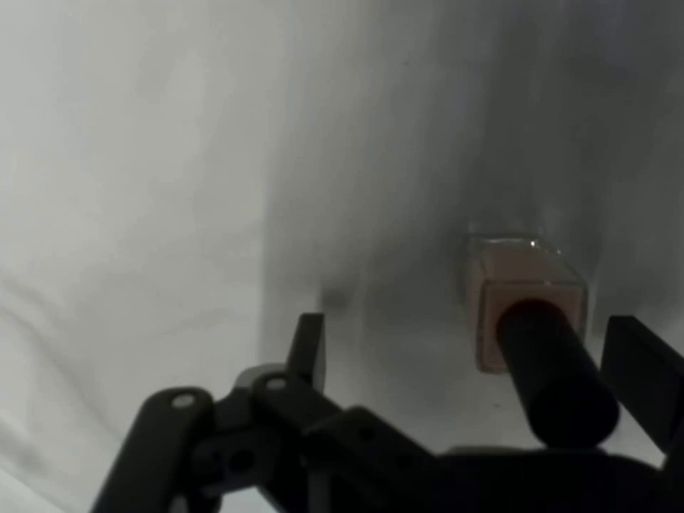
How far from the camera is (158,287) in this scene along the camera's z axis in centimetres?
18.7

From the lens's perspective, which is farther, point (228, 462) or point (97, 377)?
point (97, 377)

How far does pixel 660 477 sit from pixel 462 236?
0.328 ft

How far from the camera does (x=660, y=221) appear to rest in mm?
159

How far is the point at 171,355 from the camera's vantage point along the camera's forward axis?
0.195 meters

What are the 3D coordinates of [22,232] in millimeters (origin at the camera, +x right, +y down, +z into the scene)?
(-111, -8, 188)

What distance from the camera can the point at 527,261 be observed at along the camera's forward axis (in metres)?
0.140

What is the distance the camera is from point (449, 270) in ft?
0.565

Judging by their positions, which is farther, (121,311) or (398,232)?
(121,311)

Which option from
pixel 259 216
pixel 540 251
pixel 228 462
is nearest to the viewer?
pixel 228 462

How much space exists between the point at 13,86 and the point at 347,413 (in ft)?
0.508

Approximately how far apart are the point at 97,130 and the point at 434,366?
138 millimetres

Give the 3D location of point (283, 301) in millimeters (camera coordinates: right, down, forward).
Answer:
(-20, 16, 183)

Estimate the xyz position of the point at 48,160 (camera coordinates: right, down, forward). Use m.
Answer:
(-0.097, -0.032, 0.179)

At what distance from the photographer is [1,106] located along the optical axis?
6.92 inches

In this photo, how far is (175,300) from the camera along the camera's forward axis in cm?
18.8

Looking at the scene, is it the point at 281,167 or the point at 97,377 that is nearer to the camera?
the point at 281,167

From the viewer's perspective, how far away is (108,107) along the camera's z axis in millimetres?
171

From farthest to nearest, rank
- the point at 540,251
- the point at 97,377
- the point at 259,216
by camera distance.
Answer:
the point at 97,377
the point at 259,216
the point at 540,251

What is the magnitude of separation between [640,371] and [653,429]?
1.5cm

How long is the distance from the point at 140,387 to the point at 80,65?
114 mm

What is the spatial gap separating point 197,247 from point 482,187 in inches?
3.81

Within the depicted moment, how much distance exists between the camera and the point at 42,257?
0.622ft
